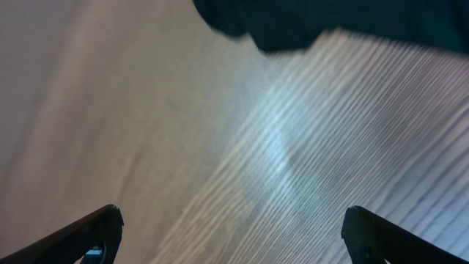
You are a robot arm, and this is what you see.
Q: fingertip offset to the cloth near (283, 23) in gripper frame? Use a full sentence.
Answer:
The end effector reaches the cloth with its fingertips after moving 5.7 centimetres to the right, 7.1 centimetres up and 22.4 centimetres forward.
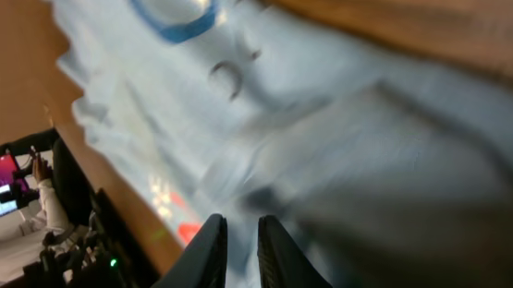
Q: fingertip offset to the grey garment near (407, 199) in gripper frame? Use a full sentence.
Answer:
The end effector reaches the grey garment near (407, 199) with its fingertips after moving 4.7 centimetres to the right, 1.6 centimetres up and 0.5 centimetres back.
